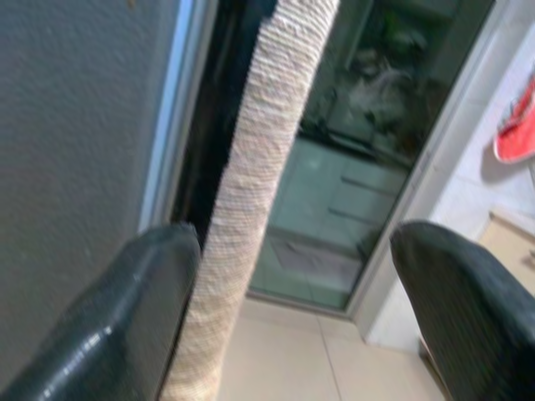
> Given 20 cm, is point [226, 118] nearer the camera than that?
yes
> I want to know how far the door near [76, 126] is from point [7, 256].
about 4.9 cm
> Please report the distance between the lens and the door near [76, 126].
about 9.6 cm
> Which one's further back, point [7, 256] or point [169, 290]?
point [7, 256]
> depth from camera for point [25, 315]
about 11.7 cm
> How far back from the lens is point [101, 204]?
about 10.7 cm
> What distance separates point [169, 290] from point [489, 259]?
about 6.9 cm
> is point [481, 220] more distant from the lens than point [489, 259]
yes
